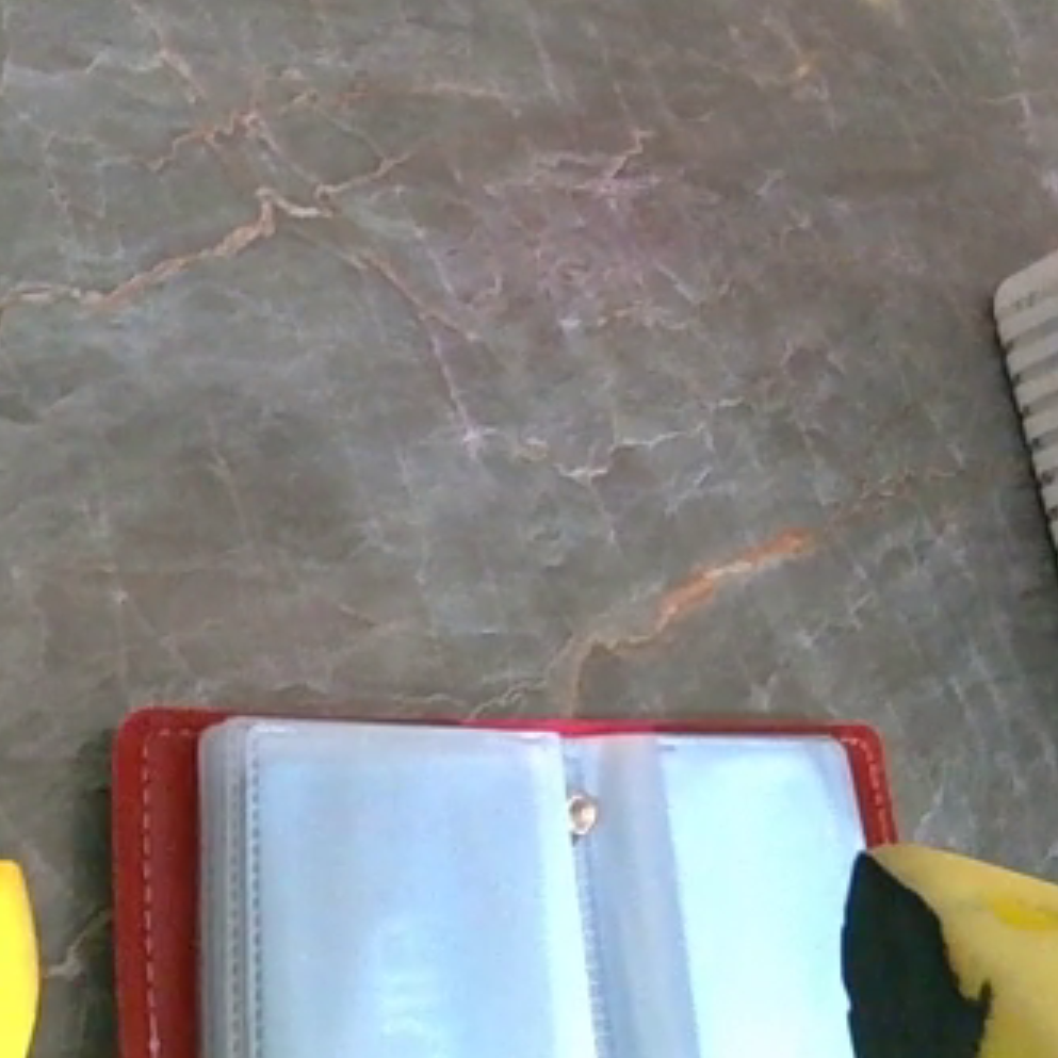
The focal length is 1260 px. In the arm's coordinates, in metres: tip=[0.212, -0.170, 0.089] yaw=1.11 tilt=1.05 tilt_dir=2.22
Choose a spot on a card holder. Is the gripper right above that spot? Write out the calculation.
Card holder: pixel (519, 970)
Going straight down, the gripper lands at: (39, 968)
Offset right in the image ~ 0.065 m
Offset up in the image ~ 0.002 m
Image right, in the arm's axes = (cos(yaw), sin(yaw)) = (cos(1.11), sin(1.11)) = (0.445, 0.896)
Image up, in the arm's axes = (-sin(yaw), cos(yaw)) = (-0.896, 0.445)
Move = offset right * image right + offset up * image up = 0.065 * (0.445, 0.896) + 0.002 * (-0.896, 0.445) = (0.027, 0.059) m
Target = tip + move = (0.212, -0.170) + (0.027, 0.059) = (0.239, -0.111) m
Length of the move = sqrt(0.027**2 + 0.059**2) = 0.065 m
Lined up (within 0.02 m)? 0.065 >= 0.02, so no
